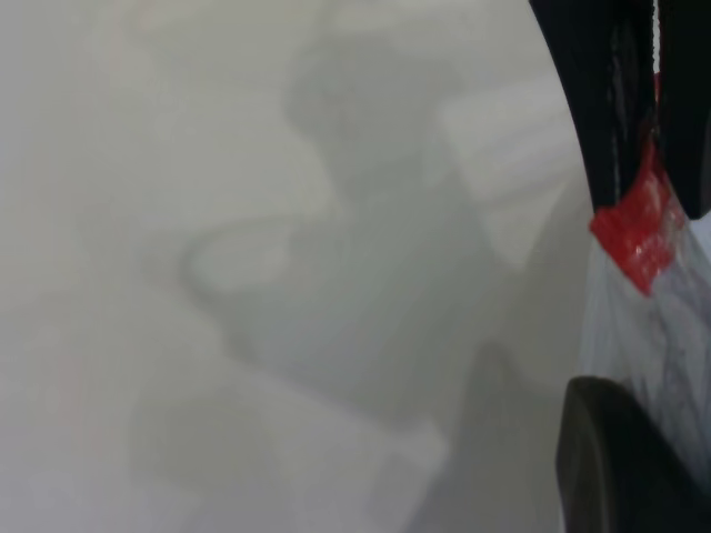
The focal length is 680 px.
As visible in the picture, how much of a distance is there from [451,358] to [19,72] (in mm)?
283

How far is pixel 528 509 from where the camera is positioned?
251mm

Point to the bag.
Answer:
(667, 322)

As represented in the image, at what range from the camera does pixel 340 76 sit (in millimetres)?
372

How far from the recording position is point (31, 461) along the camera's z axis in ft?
0.858

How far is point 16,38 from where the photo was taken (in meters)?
0.391

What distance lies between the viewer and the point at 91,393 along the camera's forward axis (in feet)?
0.905

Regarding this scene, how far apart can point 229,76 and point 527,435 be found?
24.3cm

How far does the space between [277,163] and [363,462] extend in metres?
0.156

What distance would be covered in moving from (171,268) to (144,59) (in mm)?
141

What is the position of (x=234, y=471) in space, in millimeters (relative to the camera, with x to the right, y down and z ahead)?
(-48, 75, 259)

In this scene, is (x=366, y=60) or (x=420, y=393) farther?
(x=366, y=60)

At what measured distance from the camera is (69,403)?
0.897ft

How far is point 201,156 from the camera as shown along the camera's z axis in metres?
0.342

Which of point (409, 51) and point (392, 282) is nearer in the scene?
point (392, 282)

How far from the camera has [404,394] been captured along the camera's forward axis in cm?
27.4

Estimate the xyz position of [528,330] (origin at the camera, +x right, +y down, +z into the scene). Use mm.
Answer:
(70, 24, 290)
